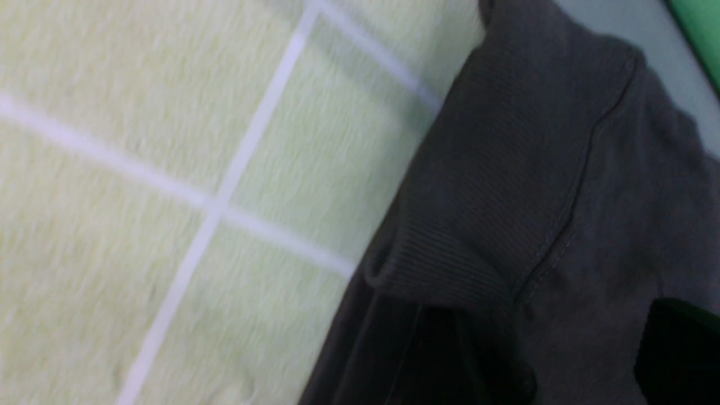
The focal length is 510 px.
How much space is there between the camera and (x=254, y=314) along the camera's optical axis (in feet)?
0.30

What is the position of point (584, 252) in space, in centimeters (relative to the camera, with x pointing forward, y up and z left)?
(14.4, -1.2, -6.3)

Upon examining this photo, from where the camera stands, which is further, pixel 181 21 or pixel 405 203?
pixel 405 203

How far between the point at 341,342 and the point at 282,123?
0.04 meters

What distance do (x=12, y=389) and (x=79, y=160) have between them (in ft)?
0.11

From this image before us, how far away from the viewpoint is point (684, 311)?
107 mm

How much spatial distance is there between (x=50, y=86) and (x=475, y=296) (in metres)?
0.09

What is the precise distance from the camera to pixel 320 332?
0.10 m

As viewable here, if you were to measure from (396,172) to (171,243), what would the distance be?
48mm

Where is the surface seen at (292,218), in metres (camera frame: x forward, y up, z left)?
(0.094, -0.002, 0.013)

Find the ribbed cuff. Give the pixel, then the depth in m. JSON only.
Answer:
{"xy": [484, 225], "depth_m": 0.115}

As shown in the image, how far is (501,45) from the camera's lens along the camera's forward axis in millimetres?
115

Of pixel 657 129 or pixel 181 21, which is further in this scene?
pixel 657 129

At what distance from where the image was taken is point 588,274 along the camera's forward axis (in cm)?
14.6

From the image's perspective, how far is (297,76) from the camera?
0.09 meters

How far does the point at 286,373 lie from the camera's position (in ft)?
0.32

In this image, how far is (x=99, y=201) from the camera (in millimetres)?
75
